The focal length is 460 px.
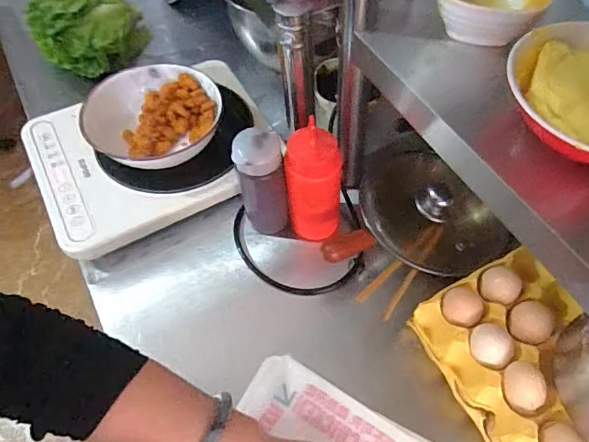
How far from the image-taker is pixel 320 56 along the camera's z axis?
0.73 meters

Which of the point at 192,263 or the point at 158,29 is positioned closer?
the point at 192,263

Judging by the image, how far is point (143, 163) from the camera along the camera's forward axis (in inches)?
23.05

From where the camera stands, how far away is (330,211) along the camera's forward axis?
0.55m

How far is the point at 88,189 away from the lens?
630 mm

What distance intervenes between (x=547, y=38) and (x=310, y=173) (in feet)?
0.85

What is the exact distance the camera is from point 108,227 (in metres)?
0.59

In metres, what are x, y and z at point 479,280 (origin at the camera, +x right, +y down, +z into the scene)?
(0.203, 0.065, 0.485)

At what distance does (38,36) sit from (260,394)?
0.69m

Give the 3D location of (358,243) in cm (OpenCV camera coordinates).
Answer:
(7.6, 2.6, 52.8)

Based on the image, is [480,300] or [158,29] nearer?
[480,300]

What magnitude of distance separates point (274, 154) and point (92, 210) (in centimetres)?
25.9

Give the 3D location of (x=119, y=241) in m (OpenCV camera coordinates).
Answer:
(-0.213, 0.024, 0.599)

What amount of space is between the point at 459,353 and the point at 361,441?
13.7cm

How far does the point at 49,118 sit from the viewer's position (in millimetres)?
698

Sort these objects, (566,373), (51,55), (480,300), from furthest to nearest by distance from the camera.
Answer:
(51,55) → (480,300) → (566,373)

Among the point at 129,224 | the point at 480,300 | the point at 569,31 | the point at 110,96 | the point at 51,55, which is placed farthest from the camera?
the point at 51,55

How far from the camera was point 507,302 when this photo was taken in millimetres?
468

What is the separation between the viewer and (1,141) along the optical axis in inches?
65.93

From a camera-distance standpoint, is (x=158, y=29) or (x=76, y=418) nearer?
(x=76, y=418)

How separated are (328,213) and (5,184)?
56.16 inches

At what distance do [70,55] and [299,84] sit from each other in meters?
0.46

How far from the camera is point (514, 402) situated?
0.42 metres
